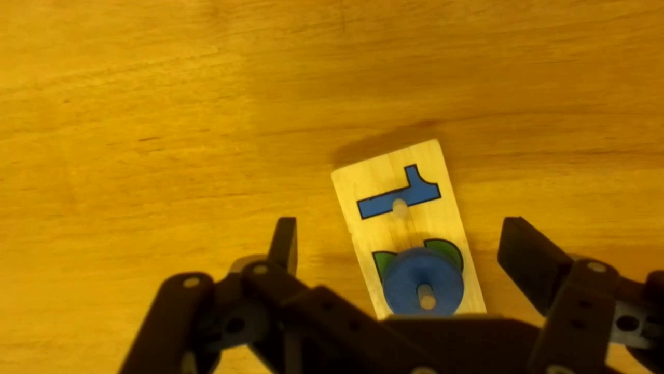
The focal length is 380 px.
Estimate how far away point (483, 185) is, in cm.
18.9
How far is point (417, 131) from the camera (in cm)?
18.8
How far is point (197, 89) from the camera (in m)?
0.195
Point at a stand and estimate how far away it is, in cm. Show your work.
Location: (373, 234)
Opposite edges: (356, 257), (463, 224)
Apparent size = √((463 - 356)² + (257 - 224)²) = 112 px
True size ≈ 5.5 cm
Distance = focal length × true size / apparent size = 380 × 5.5 / 112 = 18.7 cm
